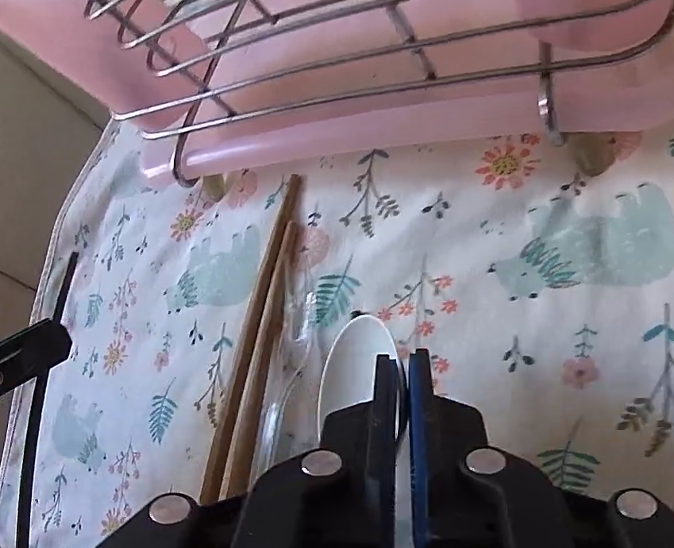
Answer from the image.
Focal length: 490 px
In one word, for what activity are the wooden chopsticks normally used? Eating
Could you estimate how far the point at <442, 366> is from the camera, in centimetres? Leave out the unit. 16.0
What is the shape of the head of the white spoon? The head of the white spoon is oval.
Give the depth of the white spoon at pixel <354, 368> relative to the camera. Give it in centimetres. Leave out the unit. 17.1
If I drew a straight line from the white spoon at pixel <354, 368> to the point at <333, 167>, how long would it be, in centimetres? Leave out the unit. 9.1
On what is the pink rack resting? On a patterned cloth
